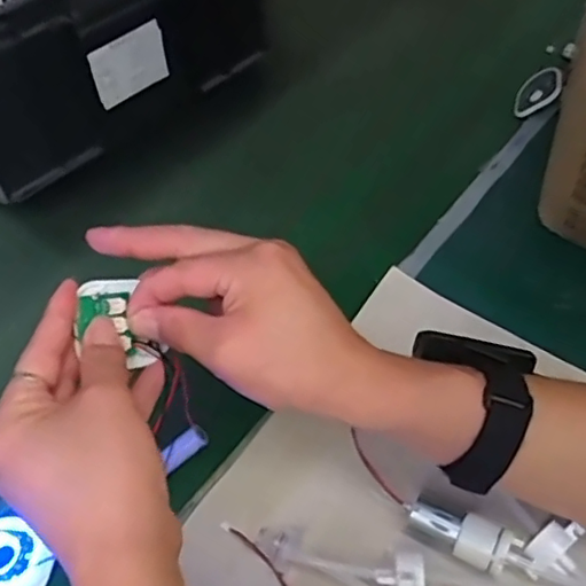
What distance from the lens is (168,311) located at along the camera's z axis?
14.13 inches

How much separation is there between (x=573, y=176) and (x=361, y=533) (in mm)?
290

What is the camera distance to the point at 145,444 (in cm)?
30.3

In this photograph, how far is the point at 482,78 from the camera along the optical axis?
0.964m

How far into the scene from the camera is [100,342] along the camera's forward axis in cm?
35.0

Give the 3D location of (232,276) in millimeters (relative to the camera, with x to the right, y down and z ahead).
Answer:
(-30, -8, 336)

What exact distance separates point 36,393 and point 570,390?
0.890ft

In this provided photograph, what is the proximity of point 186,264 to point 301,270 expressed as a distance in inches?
2.36

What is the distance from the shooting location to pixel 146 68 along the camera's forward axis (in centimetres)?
66.5

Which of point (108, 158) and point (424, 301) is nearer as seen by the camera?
point (424, 301)

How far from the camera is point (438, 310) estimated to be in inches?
20.71

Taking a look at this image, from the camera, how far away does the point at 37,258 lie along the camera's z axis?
622 mm

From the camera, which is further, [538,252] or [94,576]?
[538,252]

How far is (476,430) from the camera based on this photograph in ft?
1.164

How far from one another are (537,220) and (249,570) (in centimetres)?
37.0

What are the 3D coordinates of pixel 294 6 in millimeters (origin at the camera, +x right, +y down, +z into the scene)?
(2, -403, 948)

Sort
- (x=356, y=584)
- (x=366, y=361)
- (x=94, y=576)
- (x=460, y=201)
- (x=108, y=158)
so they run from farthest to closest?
(x=108, y=158) > (x=460, y=201) > (x=356, y=584) > (x=366, y=361) > (x=94, y=576)

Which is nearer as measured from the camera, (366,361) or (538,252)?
(366,361)

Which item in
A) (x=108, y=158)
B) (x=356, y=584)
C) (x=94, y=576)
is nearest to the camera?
(x=94, y=576)

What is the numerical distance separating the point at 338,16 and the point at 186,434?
2.431ft

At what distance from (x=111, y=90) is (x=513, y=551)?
52.3cm

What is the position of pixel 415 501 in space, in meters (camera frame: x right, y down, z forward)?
(0.074, 0.126, 0.417)

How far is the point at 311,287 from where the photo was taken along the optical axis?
1.129ft
